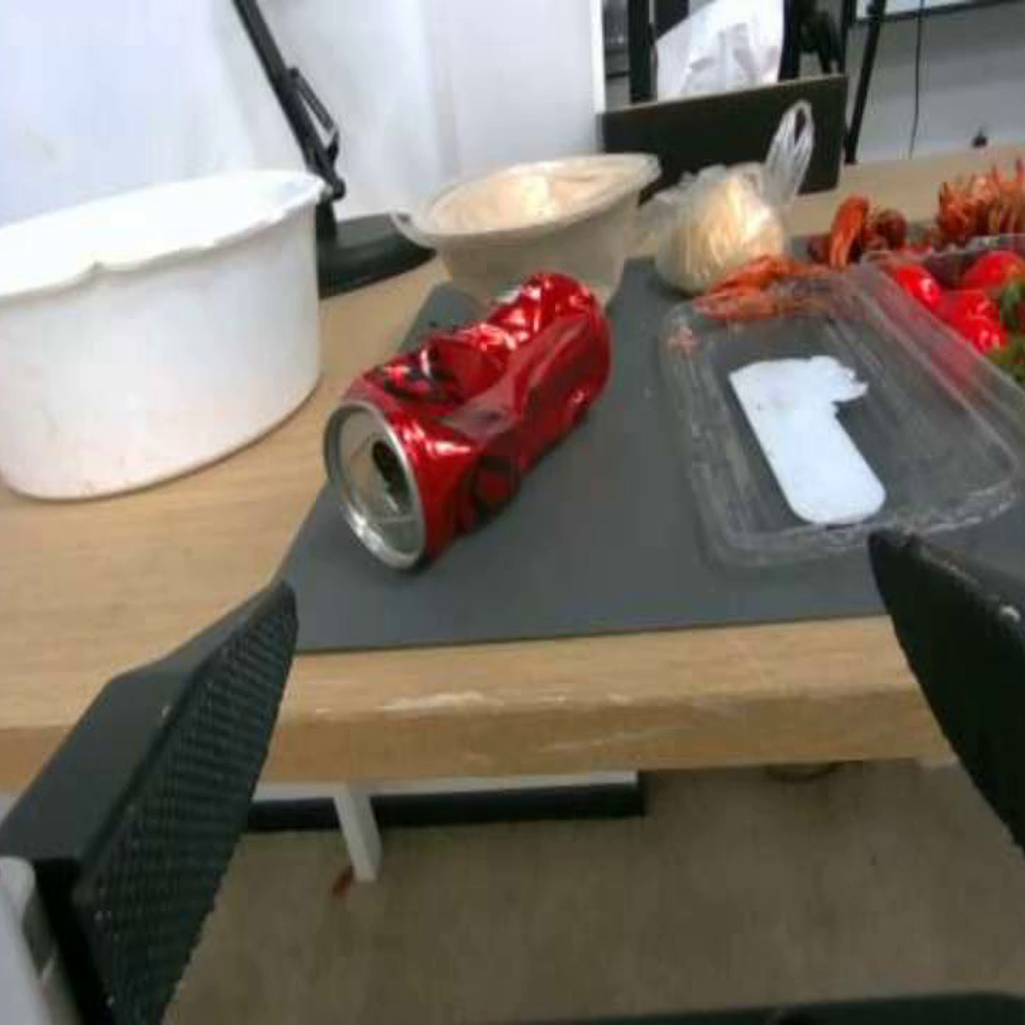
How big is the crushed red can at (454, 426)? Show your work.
Physical size ≈ 13.8 cm
Edges: (341, 505), (606, 322)
Size in the image = √((606 − 341)² + (505 − 322)²) = 322 px
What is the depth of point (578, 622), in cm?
24.4
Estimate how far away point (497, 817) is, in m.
1.162
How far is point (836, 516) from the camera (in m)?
0.257
